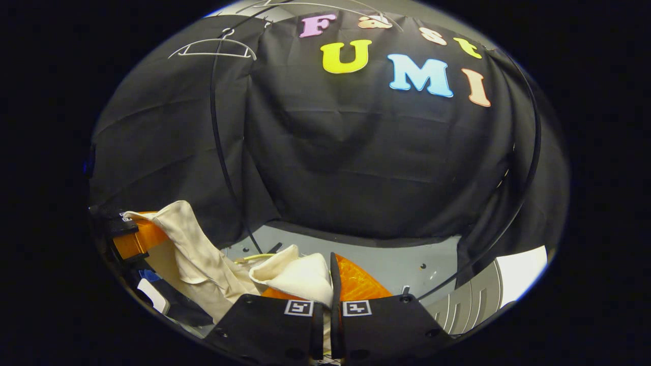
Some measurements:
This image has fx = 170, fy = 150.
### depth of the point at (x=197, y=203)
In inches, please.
Approximately 24.7 in

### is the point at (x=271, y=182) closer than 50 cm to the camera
No

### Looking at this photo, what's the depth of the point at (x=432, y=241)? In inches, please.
Approximately 31.4 in

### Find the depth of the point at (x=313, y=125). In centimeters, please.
Approximately 74.1 cm

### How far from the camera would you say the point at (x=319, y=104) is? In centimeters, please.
Approximately 68.5 cm

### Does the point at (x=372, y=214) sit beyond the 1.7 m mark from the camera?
No

